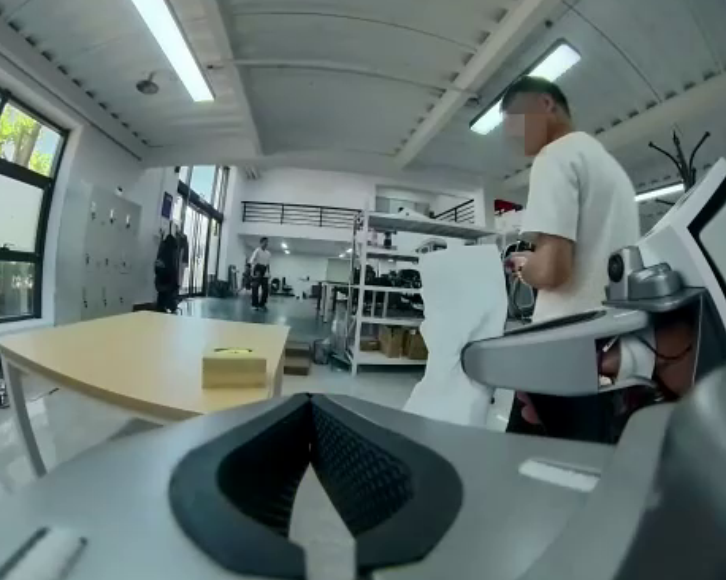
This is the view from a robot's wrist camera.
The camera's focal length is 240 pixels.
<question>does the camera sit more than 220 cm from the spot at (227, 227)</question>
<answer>Yes</answer>
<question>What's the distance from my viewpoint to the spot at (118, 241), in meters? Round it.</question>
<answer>1.63 m</answer>
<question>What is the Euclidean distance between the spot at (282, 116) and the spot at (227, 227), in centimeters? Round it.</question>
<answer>313 cm</answer>
